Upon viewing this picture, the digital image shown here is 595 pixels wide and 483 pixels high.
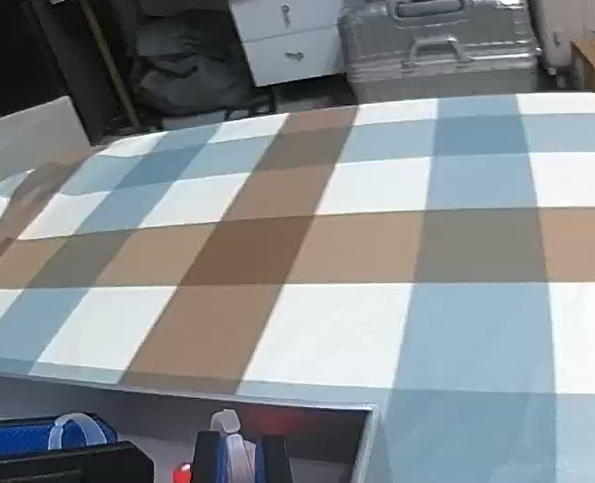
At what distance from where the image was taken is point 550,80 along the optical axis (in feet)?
4.628

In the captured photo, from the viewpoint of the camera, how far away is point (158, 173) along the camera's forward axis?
447 mm

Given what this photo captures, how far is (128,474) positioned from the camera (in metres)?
0.128

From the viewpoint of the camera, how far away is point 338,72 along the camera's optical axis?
5.425 ft

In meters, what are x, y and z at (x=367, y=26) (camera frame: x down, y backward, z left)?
(-0.527, -1.290, -0.178)

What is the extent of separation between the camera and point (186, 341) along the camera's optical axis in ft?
0.862

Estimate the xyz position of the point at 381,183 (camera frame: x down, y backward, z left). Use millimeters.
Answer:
(-36, -342, -52)

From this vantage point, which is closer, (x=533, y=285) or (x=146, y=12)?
(x=533, y=285)

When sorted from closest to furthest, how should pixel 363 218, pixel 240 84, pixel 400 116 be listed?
pixel 363 218
pixel 400 116
pixel 240 84

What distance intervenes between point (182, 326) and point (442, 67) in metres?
1.177

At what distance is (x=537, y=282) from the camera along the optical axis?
0.238 meters

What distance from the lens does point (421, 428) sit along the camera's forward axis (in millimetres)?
190

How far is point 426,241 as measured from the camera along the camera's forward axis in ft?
0.926

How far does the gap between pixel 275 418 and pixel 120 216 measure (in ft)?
0.972

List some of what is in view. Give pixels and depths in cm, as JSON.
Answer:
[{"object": "box", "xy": [365, 454], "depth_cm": 11.5}]

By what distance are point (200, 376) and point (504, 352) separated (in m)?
0.131

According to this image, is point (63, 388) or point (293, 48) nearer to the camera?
point (63, 388)

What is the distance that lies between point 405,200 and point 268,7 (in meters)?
1.426
